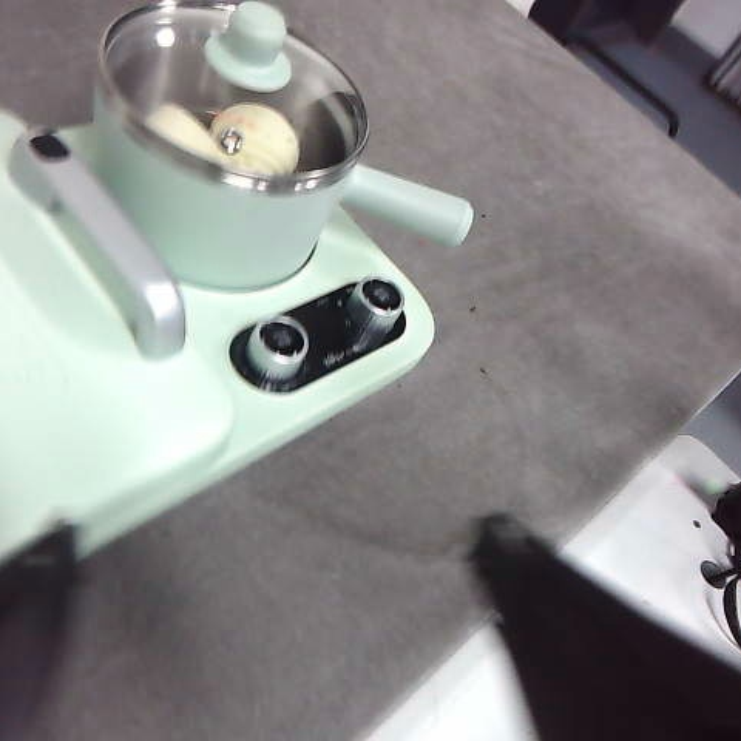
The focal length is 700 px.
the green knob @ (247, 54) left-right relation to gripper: Left
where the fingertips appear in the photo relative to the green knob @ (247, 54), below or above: Below
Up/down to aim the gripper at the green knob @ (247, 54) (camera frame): Up
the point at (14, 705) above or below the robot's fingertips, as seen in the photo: Below
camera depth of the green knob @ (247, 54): 0.37 meters
